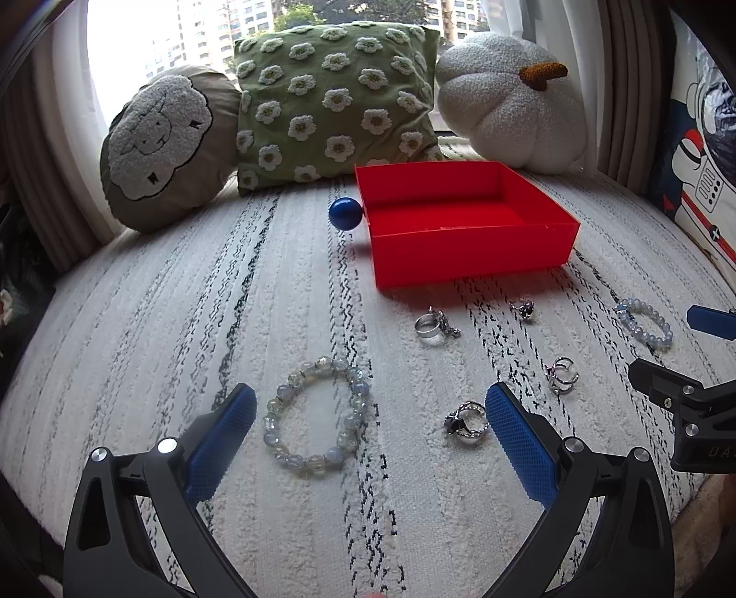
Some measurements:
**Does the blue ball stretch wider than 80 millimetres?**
no

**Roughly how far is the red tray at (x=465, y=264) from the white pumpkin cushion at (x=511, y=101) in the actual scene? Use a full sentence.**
The direct distance between the red tray and the white pumpkin cushion at (x=511, y=101) works out to 385 millimetres.

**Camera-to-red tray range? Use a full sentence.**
The depth of the red tray is 222 millimetres.

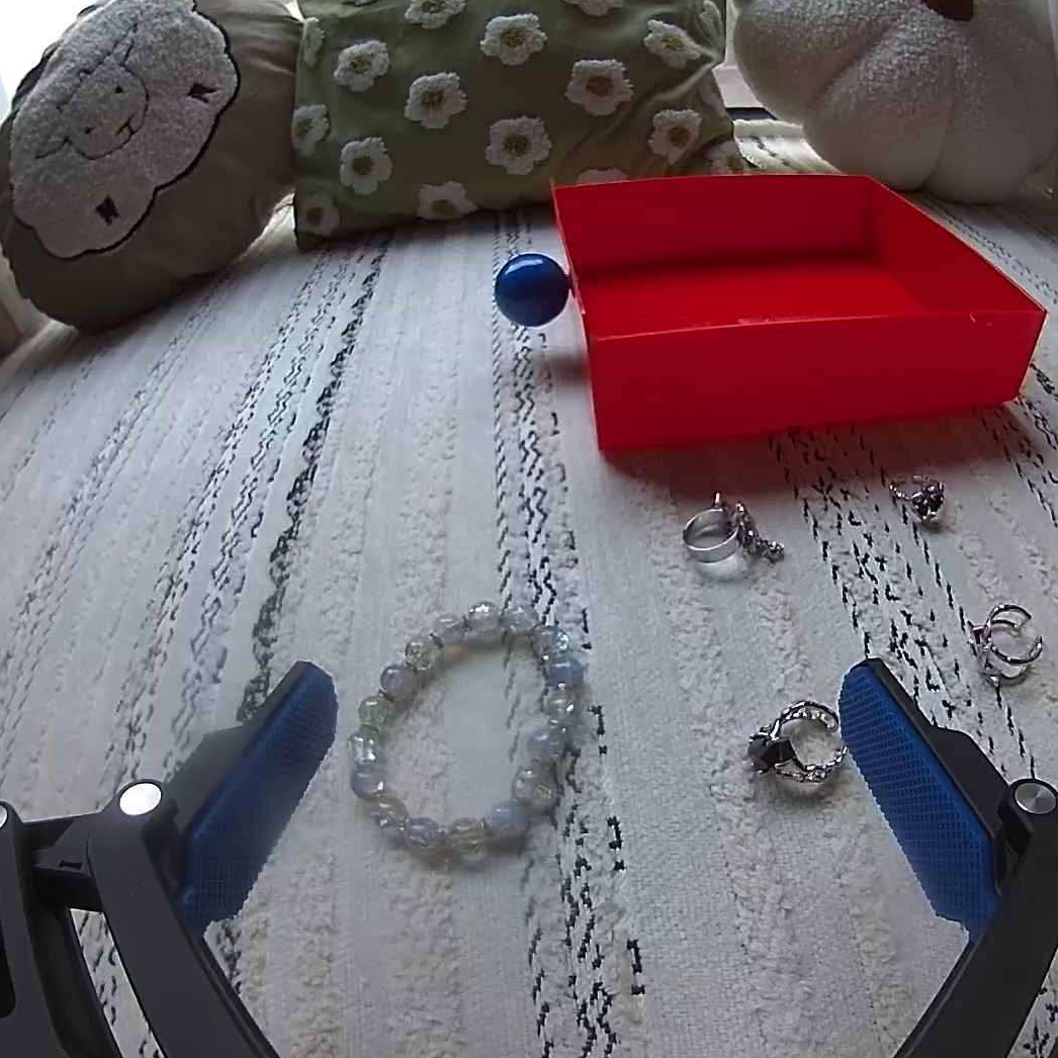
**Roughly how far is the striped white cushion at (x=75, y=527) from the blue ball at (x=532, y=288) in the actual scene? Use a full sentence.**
The direct distance between the striped white cushion and the blue ball works out to 262 millimetres.

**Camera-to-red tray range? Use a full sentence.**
The depth of the red tray is 211 millimetres.

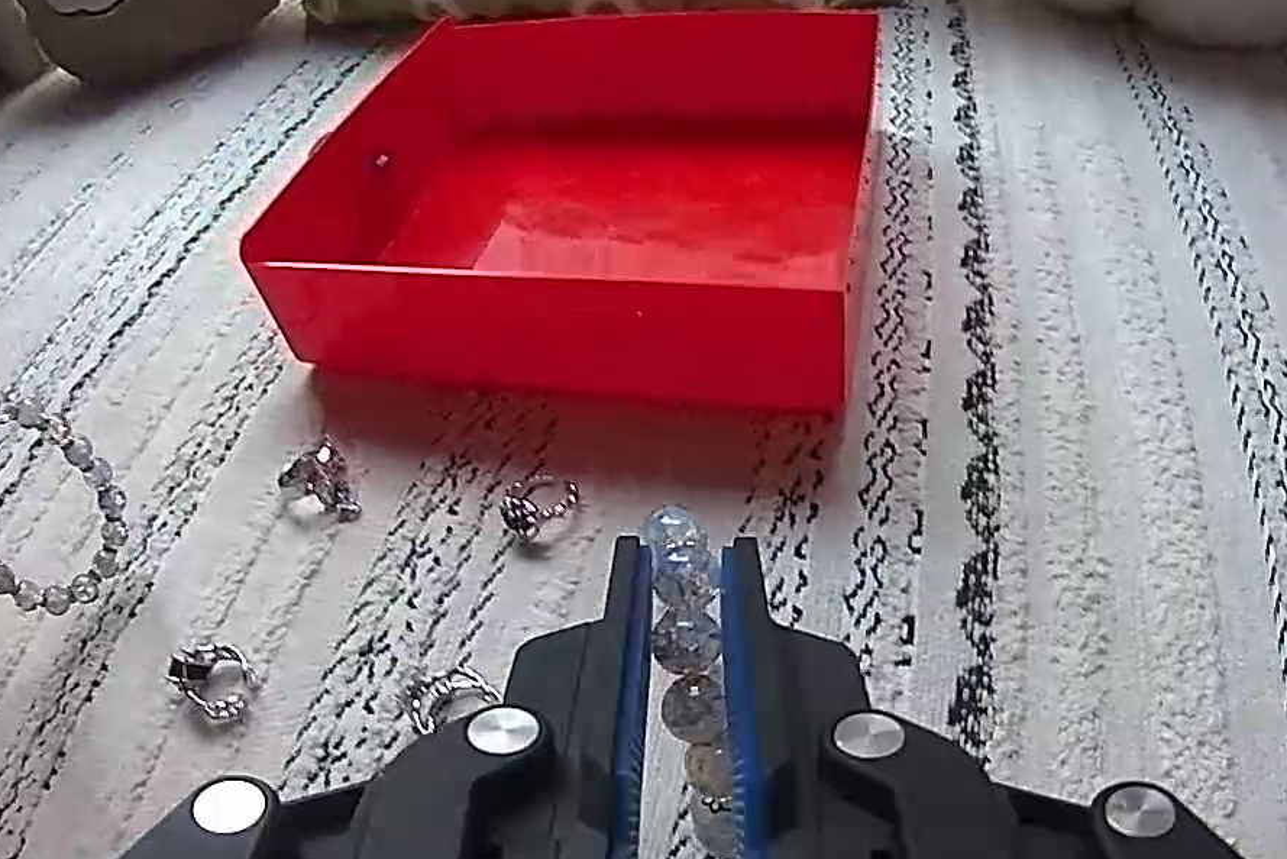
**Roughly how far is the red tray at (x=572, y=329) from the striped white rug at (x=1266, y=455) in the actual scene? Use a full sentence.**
The direct distance between the red tray and the striped white rug works out to 213 millimetres.

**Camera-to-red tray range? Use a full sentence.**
The depth of the red tray is 256 millimetres.

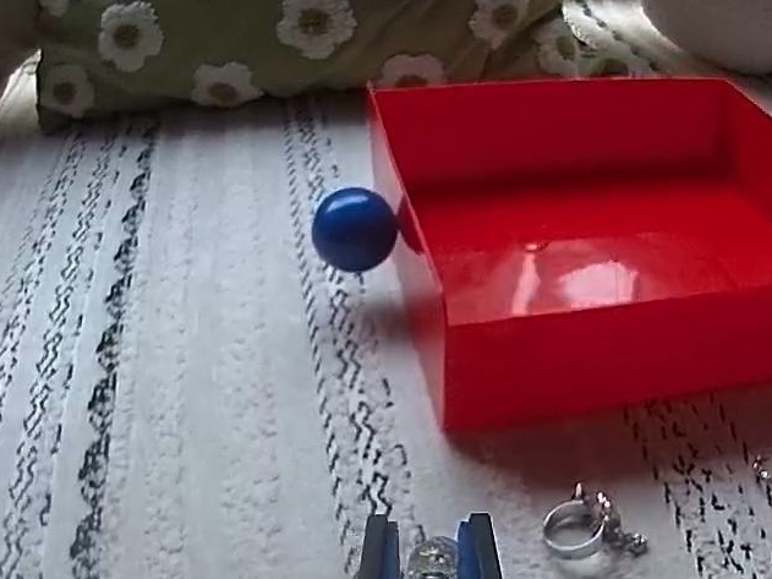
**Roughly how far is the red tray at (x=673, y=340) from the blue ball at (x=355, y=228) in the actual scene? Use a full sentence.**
The direct distance between the red tray and the blue ball works out to 124 millimetres.

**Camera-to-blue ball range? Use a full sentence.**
The depth of the blue ball is 283 millimetres.

